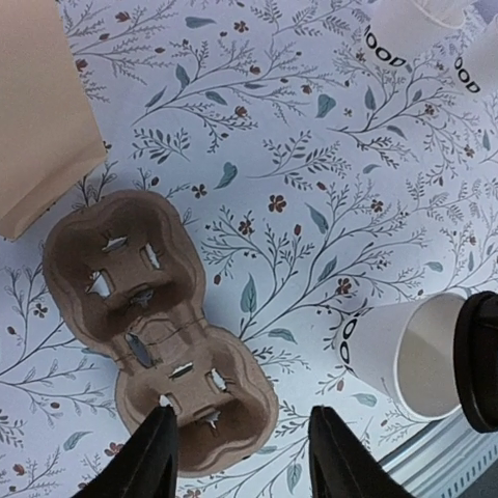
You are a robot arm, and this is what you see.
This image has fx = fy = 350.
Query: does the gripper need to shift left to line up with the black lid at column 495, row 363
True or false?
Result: false
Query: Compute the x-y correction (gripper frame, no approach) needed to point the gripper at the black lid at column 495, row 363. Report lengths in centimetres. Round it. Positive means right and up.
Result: (13, -3)
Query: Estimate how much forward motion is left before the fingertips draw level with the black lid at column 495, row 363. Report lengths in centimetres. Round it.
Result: 4
